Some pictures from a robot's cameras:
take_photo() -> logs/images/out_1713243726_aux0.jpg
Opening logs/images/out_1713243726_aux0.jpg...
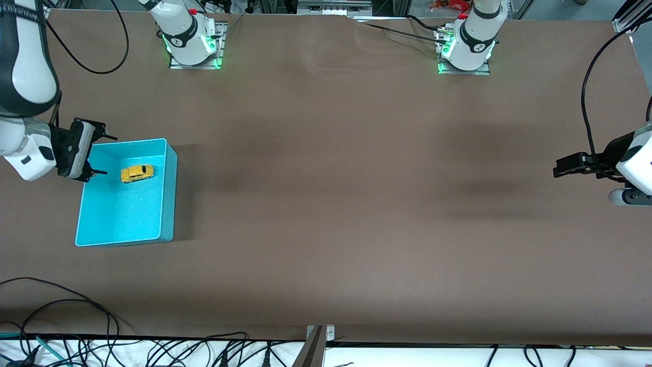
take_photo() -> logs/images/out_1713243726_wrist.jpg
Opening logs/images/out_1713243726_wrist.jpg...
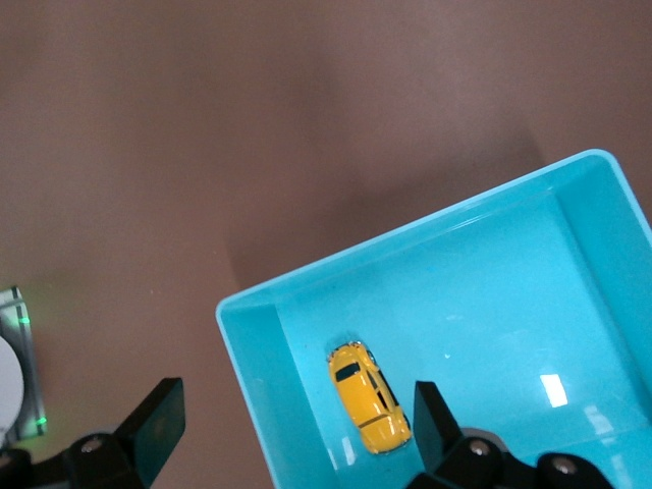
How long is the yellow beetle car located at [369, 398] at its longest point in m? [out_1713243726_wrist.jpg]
The length of the yellow beetle car located at [369, 398] is about 0.103 m.
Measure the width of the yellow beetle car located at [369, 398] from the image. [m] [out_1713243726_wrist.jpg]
From the image, the width of the yellow beetle car located at [369, 398] is estimated at 0.045 m.
